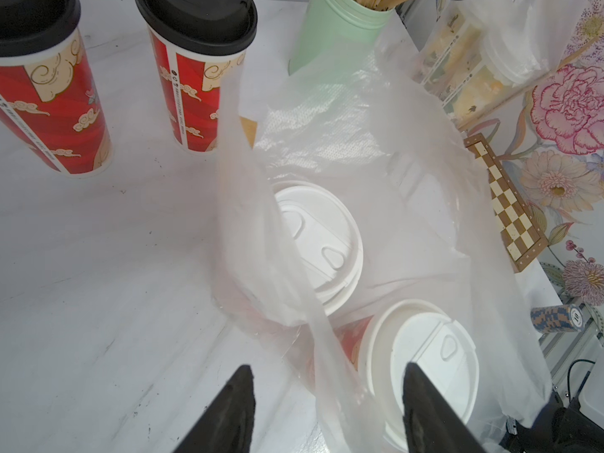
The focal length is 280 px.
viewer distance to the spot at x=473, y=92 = 16.6 in
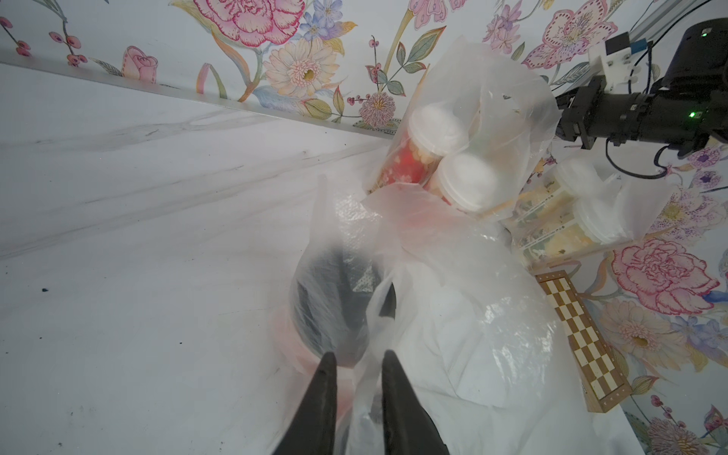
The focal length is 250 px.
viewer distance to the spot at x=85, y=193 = 12.6 in
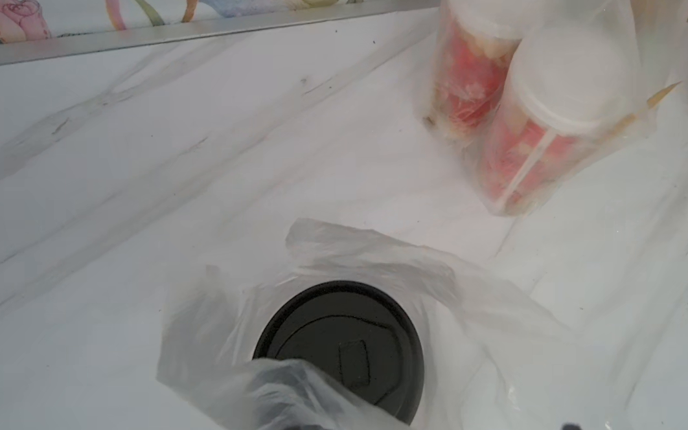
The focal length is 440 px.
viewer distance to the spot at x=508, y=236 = 17.0 in
